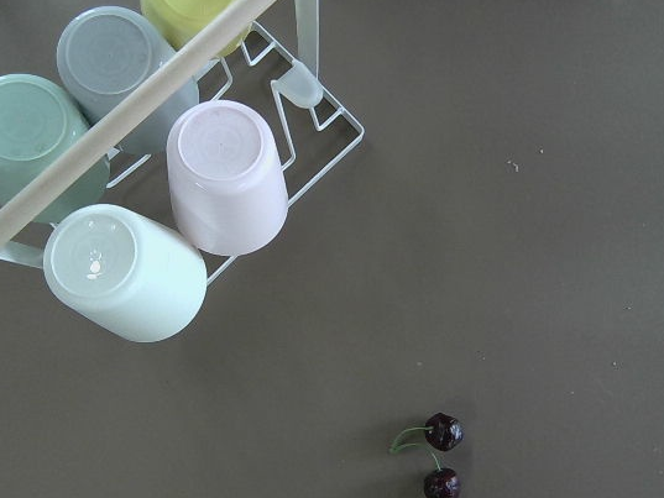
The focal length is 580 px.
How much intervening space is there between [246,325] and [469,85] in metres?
0.267

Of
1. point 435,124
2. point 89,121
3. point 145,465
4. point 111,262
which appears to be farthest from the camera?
point 435,124

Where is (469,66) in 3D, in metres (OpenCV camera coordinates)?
(0.114, -0.152, 0.479)

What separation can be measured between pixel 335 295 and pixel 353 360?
0.052 m

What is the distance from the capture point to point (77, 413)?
436 millimetres

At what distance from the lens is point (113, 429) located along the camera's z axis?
436mm

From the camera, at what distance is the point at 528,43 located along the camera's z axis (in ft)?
1.586

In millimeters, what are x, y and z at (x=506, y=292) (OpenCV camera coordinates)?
(139, 35, 461)

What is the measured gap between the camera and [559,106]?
1.571 feet

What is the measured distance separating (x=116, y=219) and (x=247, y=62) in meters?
0.216

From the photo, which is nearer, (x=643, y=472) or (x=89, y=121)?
(x=89, y=121)

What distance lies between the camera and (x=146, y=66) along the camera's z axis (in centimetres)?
30.5

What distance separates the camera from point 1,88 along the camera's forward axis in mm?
296

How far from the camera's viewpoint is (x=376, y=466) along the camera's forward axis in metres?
0.442

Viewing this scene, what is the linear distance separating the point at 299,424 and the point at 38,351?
8.18 inches

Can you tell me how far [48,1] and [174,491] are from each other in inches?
15.86

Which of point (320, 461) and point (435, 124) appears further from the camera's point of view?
point (435, 124)

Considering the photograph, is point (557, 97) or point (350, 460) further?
point (557, 97)

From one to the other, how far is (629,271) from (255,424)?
0.323m

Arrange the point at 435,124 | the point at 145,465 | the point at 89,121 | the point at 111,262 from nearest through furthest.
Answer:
the point at 111,262, the point at 89,121, the point at 145,465, the point at 435,124

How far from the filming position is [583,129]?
478 millimetres

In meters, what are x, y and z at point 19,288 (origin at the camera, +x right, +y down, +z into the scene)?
(-0.242, 0.031, 0.443)

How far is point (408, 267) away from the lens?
459 mm
